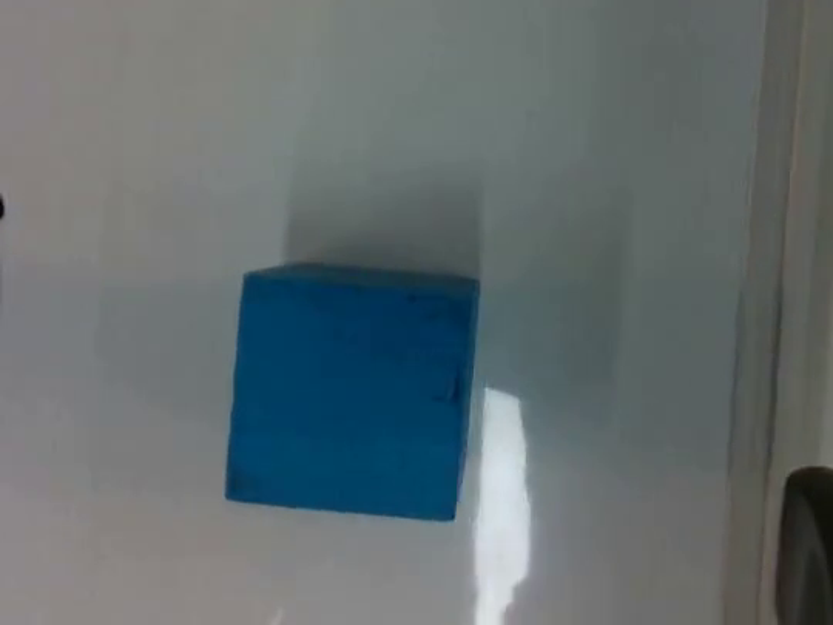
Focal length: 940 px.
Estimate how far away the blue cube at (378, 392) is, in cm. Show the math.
Actual size ≈ 5.0 cm
Edges: (233, 380), (470, 400)
Size in the image = √((470 - 233)² + (400 - 380)²) = 238 px
Depth = focal length · actual size / size in the image = 940 · 5.0 / 238 = 19.7 cm
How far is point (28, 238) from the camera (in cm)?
25.4
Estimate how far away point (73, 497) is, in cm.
25.6
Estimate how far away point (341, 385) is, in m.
0.197
